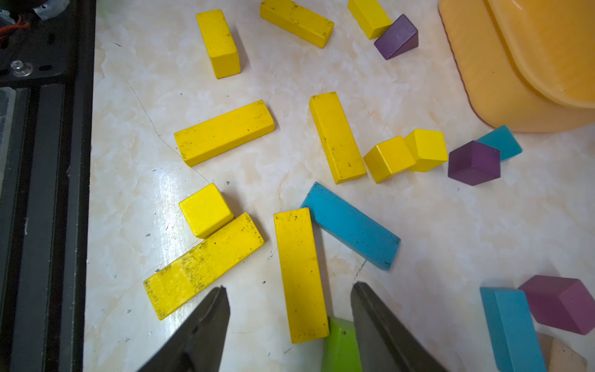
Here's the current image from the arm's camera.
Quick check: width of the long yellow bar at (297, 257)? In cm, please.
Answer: 3.0 cm.
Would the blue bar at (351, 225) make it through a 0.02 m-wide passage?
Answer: No.
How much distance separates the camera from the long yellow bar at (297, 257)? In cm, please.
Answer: 16.4 cm.
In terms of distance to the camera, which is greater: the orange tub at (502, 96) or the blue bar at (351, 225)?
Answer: The orange tub.
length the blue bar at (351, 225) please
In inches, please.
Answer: 3.6 in.
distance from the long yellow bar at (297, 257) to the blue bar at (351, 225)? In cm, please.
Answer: 5.6 cm.
